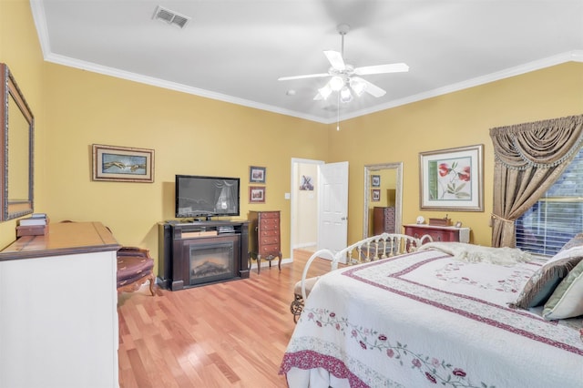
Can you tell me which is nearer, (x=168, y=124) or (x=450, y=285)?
(x=450, y=285)

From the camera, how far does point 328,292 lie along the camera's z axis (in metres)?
1.72

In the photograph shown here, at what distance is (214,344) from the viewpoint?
2.47 metres

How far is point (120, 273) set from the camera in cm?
297

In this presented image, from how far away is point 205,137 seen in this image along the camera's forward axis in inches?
177

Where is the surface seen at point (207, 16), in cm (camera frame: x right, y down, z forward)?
(-76, -159, 258)

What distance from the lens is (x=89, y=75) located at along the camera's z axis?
3.60m

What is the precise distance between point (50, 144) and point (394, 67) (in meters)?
3.87

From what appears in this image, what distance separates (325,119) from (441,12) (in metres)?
3.56

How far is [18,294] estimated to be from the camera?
1271 mm

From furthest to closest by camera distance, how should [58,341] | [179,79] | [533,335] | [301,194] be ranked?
[301,194], [179,79], [58,341], [533,335]

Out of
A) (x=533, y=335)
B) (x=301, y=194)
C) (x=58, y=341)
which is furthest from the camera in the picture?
(x=301, y=194)

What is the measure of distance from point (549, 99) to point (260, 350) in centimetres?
407

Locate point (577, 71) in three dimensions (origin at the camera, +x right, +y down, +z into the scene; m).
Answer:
(3.08, -1.32, 3.08)

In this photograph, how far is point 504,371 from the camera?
101 centimetres

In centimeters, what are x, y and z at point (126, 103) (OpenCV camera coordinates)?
(-221, -121, 384)

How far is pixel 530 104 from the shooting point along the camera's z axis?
3.39 meters

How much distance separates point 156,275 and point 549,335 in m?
4.24

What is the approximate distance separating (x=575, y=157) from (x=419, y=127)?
186 cm

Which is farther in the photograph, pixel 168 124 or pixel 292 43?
pixel 168 124

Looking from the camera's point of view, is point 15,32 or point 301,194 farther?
point 301,194

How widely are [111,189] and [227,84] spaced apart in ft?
6.98

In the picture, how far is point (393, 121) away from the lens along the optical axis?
4848 mm
